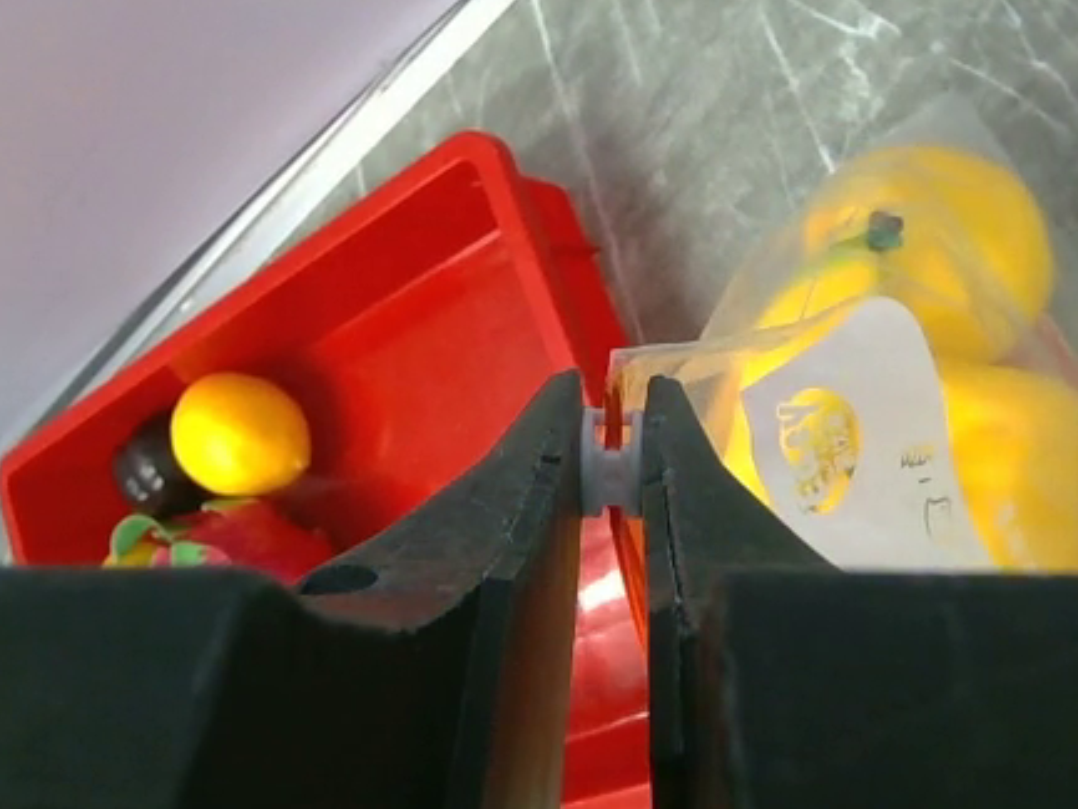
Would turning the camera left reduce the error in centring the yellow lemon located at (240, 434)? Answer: Yes.
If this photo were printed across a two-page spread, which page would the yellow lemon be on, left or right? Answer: Left.
